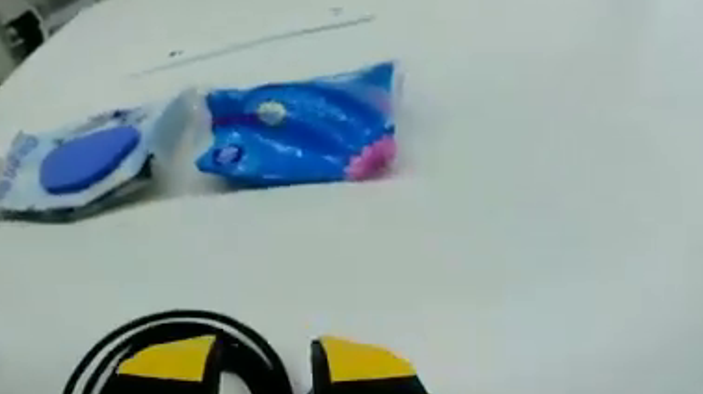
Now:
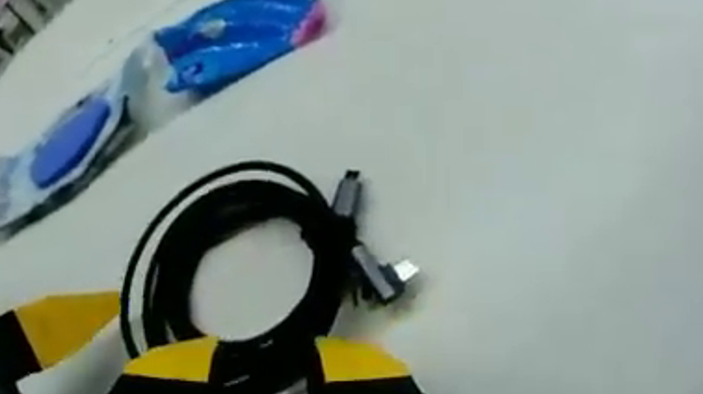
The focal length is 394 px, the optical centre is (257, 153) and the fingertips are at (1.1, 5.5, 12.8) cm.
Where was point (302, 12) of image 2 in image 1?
[370, 137]
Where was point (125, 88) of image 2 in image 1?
[155, 140]
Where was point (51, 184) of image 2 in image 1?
[54, 195]
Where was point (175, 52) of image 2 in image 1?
[223, 120]
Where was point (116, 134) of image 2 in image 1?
[131, 183]
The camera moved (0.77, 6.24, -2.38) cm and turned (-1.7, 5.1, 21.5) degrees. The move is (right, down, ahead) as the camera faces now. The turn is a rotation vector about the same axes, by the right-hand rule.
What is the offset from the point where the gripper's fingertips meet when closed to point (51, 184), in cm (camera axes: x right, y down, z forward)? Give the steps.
Match in image 1: (54, 195)
Lens distortion: too large to triangulate
Estimated depth ≈ 31.2 cm
Right of the camera ≈ -18.1 cm
Down from the camera ≈ 2.7 cm
Offset = (right, down, depth) − fingertips = (-18.1, 2.7, 31.2) − (1.1, 5.5, 12.8) = (-19.2, -2.8, 18.4) cm
Between the fingers? no
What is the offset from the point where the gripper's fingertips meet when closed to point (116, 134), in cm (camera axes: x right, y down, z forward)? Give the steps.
Match in image 1: (131, 183)
Lens distortion: small
With the camera's turn undone = (131, 183) rotated by (1.7, -5.1, -21.5) degrees = (111, 224)
Parallax in y = 224 − 134 = 90 px
Pixels from centre = 224 − 153 = 71 px
Depth = (focal length × move down − pixels from centre × move ahead) / parallax = (394 × 6.24 − 71 × (-2.38)) / 90 = (2458.56 − (-168.98)) / 90 = 2627.54 / 90 = 29.2 cm
Right of the camera ≈ -11.0 cm
Down from the camera ≈ -1.5 cm
Offset = (right, down, depth) − fingertips = (-11.0, -1.5, 29.2) − (1.1, 5.5, 12.8) = (-12.1, -7.0, 16.4) cm
Between the fingers? no
